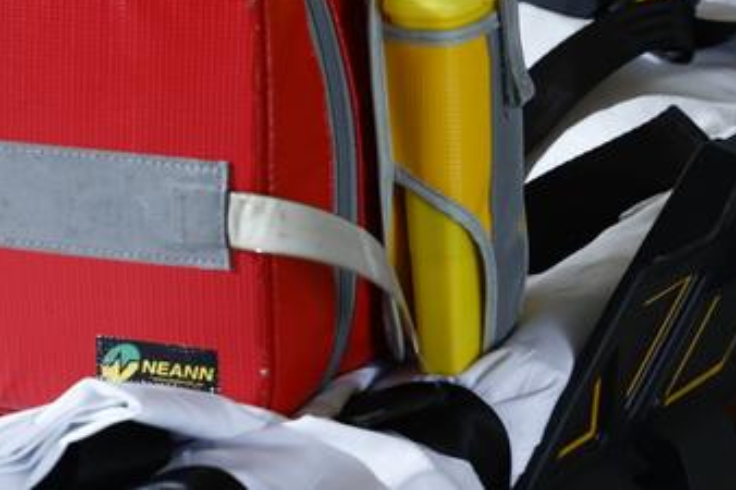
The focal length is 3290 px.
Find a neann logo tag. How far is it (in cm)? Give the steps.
Location: (155, 364)
Opposite edges: (94, 356), (216, 373)
Apparent size = sqrt((216 - 94)^2 + (373 - 356)^2) = 123 px
Actual size: about 5.5 cm
Distance from the camera = focal length * actual size / apparent size = 3290 * 5.5 / 123 = 147.1 cm
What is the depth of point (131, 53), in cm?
145.3
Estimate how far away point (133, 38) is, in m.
1.450
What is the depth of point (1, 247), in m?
1.486
